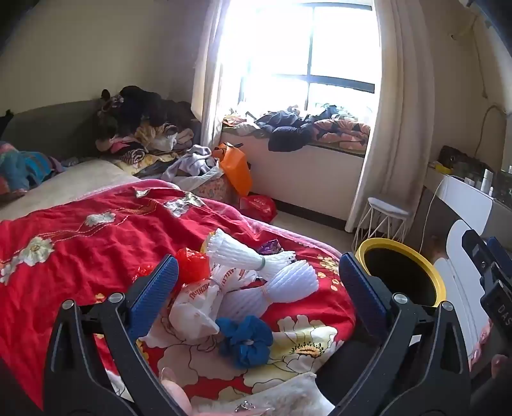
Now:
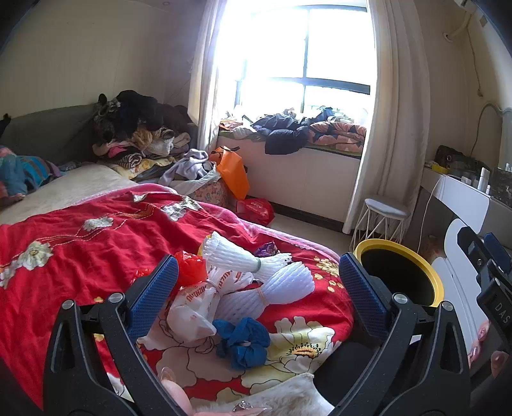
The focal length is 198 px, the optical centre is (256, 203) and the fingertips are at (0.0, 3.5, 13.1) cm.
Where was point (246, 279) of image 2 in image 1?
[249, 276]
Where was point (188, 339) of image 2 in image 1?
[191, 337]
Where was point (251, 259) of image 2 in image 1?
[255, 256]
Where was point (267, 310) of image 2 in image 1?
[270, 309]
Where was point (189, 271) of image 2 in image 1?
[193, 268]
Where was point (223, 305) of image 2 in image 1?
[226, 302]
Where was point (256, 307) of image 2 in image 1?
[259, 305]
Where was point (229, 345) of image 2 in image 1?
[232, 343]
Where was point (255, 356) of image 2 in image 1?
[257, 355]
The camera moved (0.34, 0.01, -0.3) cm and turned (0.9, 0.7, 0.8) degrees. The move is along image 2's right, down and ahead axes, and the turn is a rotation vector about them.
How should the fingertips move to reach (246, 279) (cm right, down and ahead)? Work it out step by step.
Same point in image 1: (249, 276)
Lens distortion: small
With the camera's turn undone = (249, 276) rotated by (-0.9, -0.7, -0.8) degrees = (248, 280)
Parallax in x = 248 - 246 = 2 px, too small to triangulate
Depth by eye ~ 26.9 cm
Right of the camera ~ -1.4 cm
Down from the camera ~ 10.8 cm
From the fingertips = (right, down, depth) - fingertips = (-1.4, 10.8, 26.9) - (0.0, 3.5, 13.1) = (-1.4, 7.3, 13.8) cm
Is that point where the fingertips would close? no
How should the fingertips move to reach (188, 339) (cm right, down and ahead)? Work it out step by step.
Same point in image 1: (191, 337)
Lens distortion: too large to triangulate
Depth by eye ~ 16.5 cm
Right of the camera ~ -7.1 cm
Down from the camera ~ 14.4 cm
From the fingertips = (right, down, depth) - fingertips = (-7.1, 14.4, 16.5) - (0.0, 3.5, 13.1) = (-7.1, 10.9, 3.4) cm
Is that point where the fingertips would close? no
